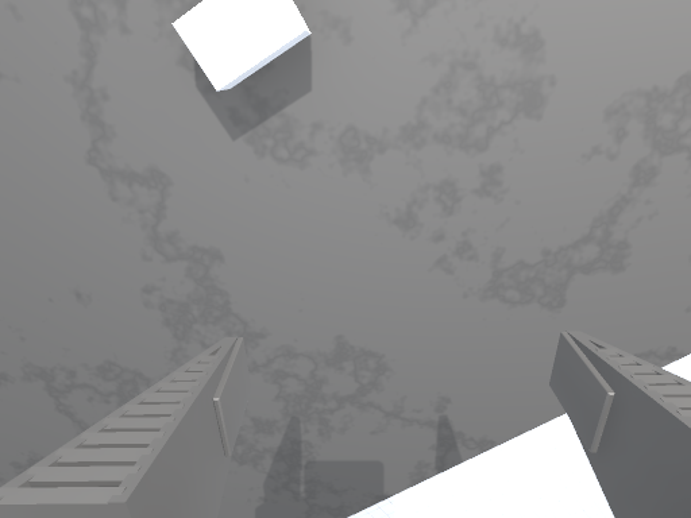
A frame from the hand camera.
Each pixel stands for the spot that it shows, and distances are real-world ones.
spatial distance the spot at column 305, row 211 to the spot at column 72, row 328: 0.149 meters
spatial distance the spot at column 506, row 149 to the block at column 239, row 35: 0.123 meters
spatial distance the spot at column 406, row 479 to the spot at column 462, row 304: 0.137 meters
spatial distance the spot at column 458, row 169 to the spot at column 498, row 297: 0.074 meters
